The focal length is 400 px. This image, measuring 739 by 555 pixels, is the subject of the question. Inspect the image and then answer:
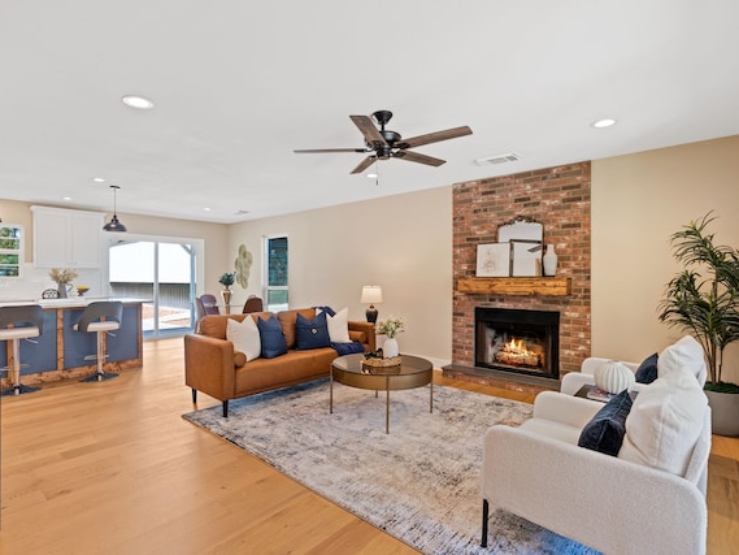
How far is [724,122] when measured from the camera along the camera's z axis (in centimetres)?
339

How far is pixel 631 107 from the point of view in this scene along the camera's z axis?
3042mm

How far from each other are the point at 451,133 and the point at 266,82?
1.24m

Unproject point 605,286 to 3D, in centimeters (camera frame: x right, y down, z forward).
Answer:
(251, 10, 437)

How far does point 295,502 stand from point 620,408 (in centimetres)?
182

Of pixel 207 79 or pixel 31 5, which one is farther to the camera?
pixel 207 79

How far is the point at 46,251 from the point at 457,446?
7.21m

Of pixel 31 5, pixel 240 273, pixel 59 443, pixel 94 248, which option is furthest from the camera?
pixel 240 273

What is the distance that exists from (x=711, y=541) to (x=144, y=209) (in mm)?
8396

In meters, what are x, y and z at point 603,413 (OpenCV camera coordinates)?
(1.09, 0.64, 1.92)

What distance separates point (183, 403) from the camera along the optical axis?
412cm

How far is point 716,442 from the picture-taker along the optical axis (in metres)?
3.32

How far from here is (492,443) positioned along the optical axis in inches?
76.2

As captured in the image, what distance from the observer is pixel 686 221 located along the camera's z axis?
393 centimetres

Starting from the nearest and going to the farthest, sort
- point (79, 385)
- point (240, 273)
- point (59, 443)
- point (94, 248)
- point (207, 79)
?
point (207, 79), point (59, 443), point (79, 385), point (94, 248), point (240, 273)

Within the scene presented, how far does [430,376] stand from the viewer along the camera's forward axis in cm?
366

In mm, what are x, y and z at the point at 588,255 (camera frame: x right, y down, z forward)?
(2390, -241, 4483)

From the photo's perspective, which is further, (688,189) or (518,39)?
(688,189)

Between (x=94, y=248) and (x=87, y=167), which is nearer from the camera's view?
(x=87, y=167)

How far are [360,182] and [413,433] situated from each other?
3.32m

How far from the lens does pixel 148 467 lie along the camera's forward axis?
9.04 ft

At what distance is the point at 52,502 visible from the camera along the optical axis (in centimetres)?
231

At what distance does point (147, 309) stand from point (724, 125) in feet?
29.8
